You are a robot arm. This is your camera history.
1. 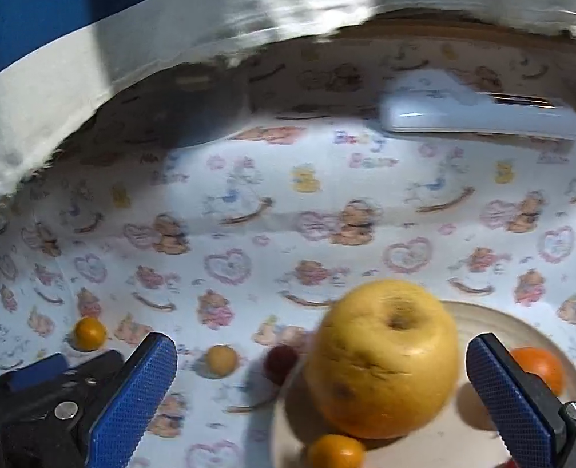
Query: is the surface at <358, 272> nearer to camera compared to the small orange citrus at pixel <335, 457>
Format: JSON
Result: {"result": false}
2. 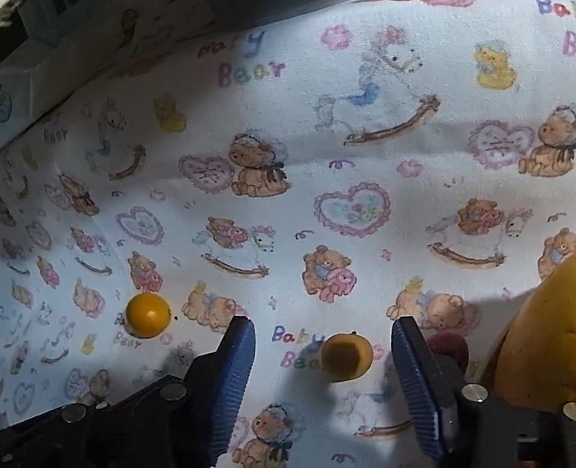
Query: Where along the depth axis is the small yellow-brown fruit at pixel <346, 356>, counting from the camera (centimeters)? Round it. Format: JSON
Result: {"result_cm": 15}
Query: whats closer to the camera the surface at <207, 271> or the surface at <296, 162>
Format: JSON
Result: {"result": "surface at <296, 162>"}
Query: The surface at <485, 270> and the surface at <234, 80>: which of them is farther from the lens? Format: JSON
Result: {"result": "surface at <485, 270>"}
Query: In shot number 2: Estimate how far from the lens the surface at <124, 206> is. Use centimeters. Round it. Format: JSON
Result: {"result_cm": 20}
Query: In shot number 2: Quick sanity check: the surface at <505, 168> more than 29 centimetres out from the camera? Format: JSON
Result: {"result": false}
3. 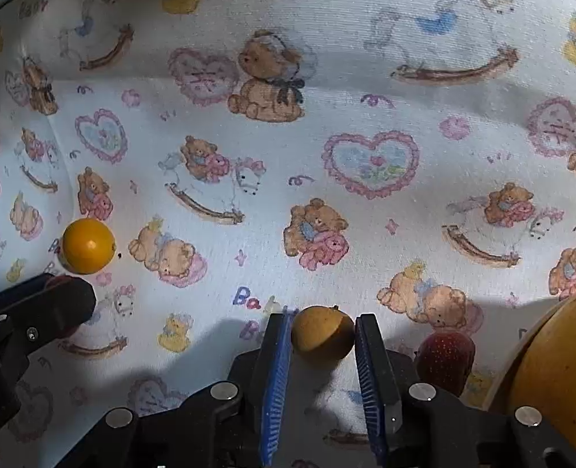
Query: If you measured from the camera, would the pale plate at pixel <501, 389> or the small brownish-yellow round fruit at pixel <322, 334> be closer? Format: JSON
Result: {"result": "pale plate"}
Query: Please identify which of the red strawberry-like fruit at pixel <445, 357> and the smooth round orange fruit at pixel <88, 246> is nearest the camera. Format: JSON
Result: {"result": "red strawberry-like fruit"}
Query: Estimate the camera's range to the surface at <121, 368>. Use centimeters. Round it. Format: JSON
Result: {"result_cm": 14}
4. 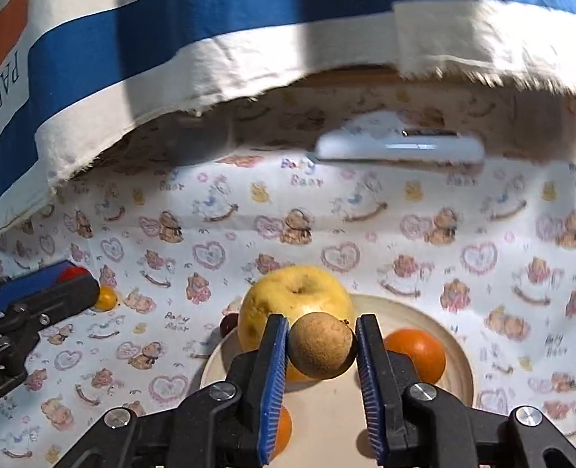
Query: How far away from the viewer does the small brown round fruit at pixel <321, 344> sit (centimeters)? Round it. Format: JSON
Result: {"result_cm": 11}
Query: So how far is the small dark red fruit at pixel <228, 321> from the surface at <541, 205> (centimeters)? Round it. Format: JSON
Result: {"result_cm": 31}
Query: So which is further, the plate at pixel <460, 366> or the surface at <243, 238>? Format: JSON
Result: {"result": "surface at <243, 238>"}
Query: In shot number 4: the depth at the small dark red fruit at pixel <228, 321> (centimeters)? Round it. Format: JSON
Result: {"result_cm": 31}
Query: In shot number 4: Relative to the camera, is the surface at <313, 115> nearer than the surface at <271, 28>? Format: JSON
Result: {"result": false}
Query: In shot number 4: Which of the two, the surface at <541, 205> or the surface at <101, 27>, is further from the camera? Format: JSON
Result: {"result": "surface at <541, 205>"}
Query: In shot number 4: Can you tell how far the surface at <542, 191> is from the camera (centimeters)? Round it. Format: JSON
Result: {"result_cm": 25}
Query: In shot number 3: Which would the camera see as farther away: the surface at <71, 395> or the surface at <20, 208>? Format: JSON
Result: {"result": "surface at <20, 208>"}
